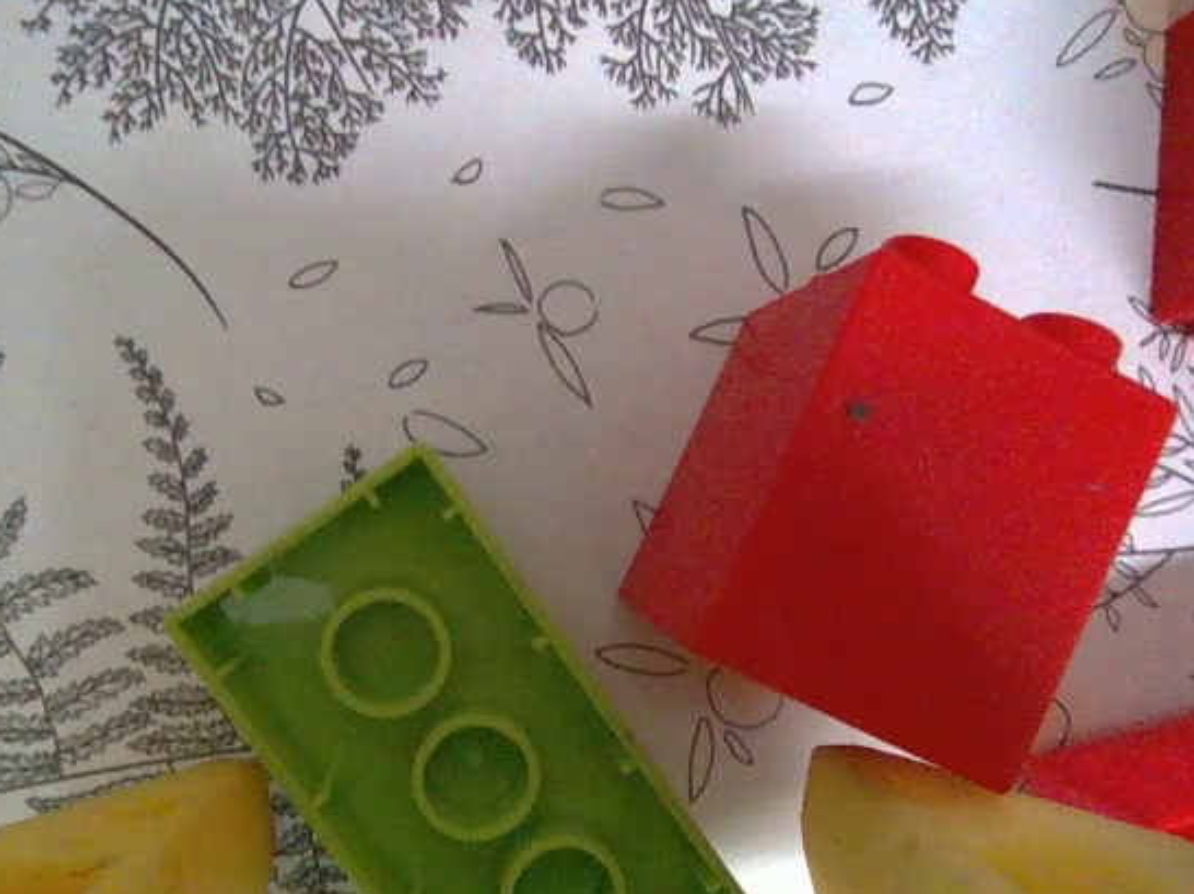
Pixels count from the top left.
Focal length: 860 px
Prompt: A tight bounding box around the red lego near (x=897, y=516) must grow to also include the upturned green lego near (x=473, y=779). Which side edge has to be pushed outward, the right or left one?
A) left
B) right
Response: A

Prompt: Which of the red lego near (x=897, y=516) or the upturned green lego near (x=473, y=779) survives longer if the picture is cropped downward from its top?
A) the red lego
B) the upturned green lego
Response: B

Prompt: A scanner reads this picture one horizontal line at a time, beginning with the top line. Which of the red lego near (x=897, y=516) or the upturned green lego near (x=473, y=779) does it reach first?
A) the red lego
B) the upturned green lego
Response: A

